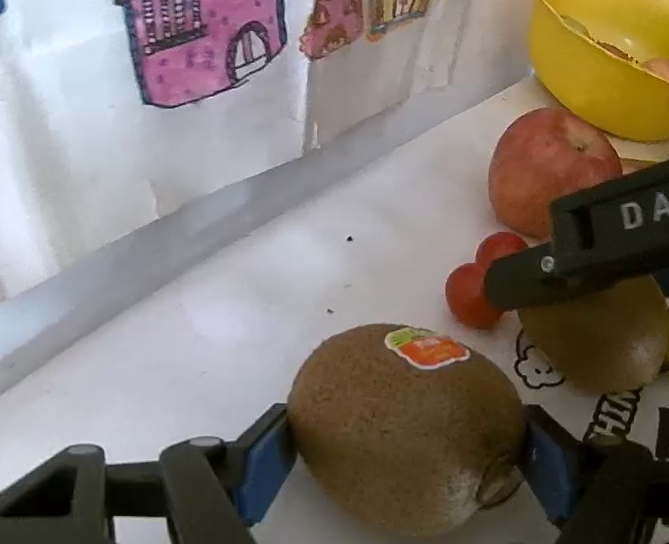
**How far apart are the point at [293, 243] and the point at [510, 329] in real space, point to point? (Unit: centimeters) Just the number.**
10.1

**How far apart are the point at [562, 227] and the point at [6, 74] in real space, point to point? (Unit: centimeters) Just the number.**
16.0

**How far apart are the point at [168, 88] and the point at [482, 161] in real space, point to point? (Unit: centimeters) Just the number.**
21.3

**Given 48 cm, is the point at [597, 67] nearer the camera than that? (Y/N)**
Y

